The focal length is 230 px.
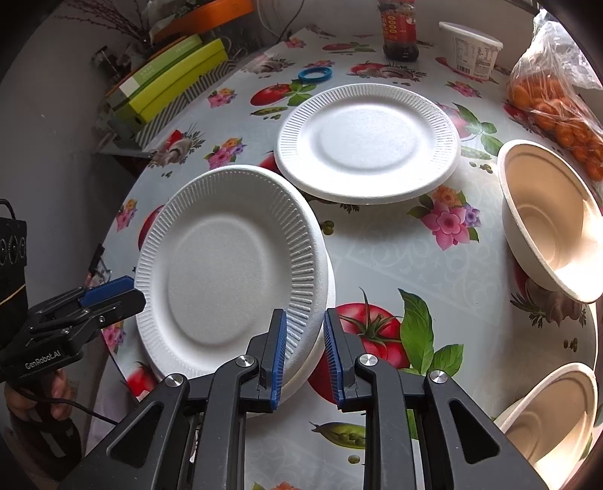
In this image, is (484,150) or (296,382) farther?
(484,150)

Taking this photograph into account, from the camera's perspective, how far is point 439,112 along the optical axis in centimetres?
16.8

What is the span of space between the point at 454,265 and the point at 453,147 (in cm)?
10.3

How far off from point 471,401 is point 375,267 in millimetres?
110

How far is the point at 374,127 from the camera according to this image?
0.195 m

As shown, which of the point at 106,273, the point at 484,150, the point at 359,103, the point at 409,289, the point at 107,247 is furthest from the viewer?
the point at 107,247

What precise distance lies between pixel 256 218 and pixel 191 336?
0.328 ft

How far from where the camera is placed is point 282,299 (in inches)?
5.40

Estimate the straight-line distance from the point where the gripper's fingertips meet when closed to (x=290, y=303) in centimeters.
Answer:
1.2

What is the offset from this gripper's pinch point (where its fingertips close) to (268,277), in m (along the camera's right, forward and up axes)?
(-0.021, 0.017, 0.023)

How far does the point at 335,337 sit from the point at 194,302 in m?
0.114

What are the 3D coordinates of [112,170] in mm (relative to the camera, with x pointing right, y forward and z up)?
(-870, 753, 399)

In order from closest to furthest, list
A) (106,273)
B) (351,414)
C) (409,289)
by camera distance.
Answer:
(351,414) < (409,289) < (106,273)

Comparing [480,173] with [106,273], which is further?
[106,273]

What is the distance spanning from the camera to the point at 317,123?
0.712 ft

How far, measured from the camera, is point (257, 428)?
0.126m

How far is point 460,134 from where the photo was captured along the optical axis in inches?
6.95

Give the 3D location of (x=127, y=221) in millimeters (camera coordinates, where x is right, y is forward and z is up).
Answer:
(-256, 270, 52)

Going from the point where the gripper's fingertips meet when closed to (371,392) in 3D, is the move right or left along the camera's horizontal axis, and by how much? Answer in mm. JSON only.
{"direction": "right", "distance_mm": 23}

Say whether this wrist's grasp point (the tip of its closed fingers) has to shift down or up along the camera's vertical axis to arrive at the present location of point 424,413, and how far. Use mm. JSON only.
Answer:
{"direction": "down", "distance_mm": 17}

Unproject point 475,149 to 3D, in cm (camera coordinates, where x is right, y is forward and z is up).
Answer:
(17.6, 16.6, 10.8)

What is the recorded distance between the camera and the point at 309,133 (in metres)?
0.213

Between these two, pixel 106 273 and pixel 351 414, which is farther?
pixel 106 273

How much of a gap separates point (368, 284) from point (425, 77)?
33.2 cm

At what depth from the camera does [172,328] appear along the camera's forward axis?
158 mm

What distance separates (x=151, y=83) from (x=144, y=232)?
34.4cm

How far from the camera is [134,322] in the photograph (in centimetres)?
19.2
